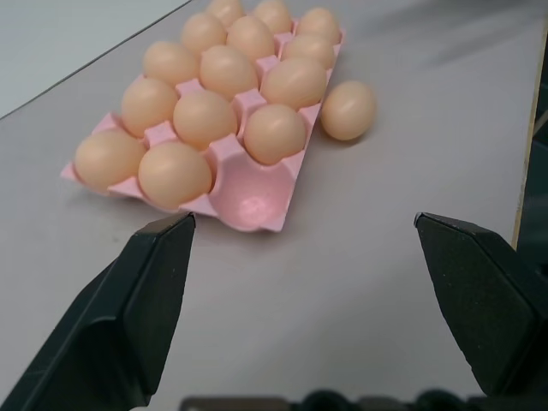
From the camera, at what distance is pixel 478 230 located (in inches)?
3.12

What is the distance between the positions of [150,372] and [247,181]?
0.482 ft

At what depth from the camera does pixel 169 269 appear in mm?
77

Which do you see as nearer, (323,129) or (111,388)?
(111,388)

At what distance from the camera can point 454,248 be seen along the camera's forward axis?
0.08 meters

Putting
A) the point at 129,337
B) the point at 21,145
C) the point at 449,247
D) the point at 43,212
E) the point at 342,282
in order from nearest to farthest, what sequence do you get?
the point at 129,337 < the point at 449,247 < the point at 342,282 < the point at 43,212 < the point at 21,145

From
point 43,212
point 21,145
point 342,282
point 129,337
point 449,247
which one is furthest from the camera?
point 21,145

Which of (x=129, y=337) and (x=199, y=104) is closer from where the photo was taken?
(x=129, y=337)

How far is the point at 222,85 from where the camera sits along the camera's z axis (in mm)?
230

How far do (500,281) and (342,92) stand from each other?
7.62 inches

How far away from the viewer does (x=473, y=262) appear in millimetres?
76

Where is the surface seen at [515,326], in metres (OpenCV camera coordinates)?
(0.046, 0.023, 0.062)

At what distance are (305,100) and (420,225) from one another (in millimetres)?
148

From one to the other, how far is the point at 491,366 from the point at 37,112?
0.33m

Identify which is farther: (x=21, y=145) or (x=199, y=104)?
(x=21, y=145)

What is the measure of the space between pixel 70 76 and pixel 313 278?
285 millimetres

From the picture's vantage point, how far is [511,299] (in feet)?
0.21

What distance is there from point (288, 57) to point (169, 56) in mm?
86

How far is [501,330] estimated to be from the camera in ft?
0.22

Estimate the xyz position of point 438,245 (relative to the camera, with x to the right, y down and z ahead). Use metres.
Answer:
(0.045, 0.010, 0.091)

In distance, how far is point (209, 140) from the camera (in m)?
0.20

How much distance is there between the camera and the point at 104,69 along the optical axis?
12.04 inches

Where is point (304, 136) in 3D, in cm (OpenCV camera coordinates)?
(1.9, -4.3, 20.6)
